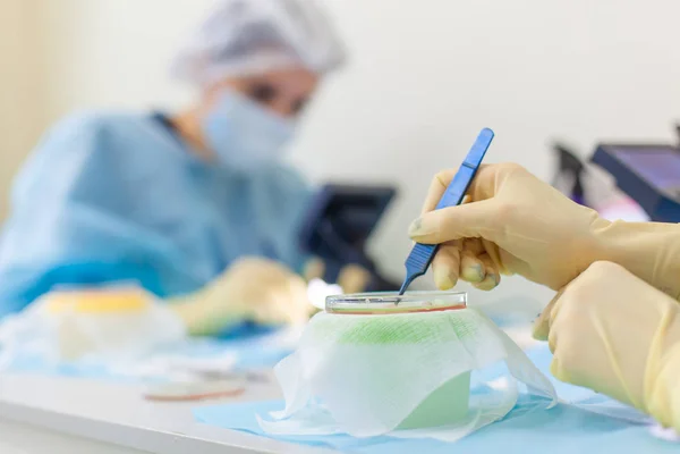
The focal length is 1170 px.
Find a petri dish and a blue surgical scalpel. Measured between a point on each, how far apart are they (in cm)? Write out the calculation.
Petri dish: pixel (396, 302), depth ≈ 70.4 cm
Blue surgical scalpel: pixel (448, 200), depth ≈ 73.4 cm
Gap across the image ≈ 7.1 cm
Depth gap = 73.4 - 70.4 = 3.0 cm
Total distance = √(gap across the image² + depth gap²) = √(7.1² + 3.0²) = 7.7 cm
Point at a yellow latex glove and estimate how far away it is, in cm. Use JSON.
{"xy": [246, 297], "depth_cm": 146.1}
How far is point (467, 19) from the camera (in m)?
1.44
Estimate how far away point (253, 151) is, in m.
1.73
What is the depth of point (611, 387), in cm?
65.4
